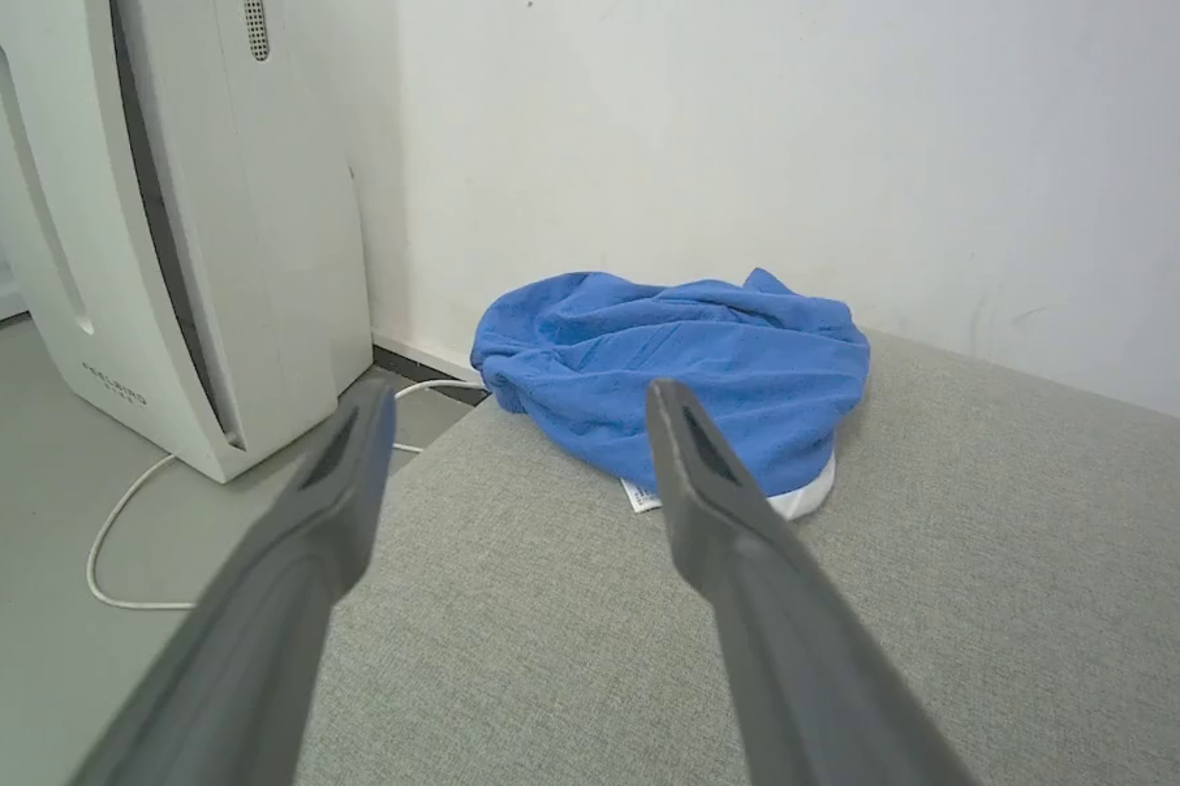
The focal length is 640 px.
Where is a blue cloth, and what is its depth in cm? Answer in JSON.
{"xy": [590, 333], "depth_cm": 45.1}
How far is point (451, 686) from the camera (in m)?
0.255
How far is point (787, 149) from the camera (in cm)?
65.2
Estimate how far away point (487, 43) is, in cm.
78.6
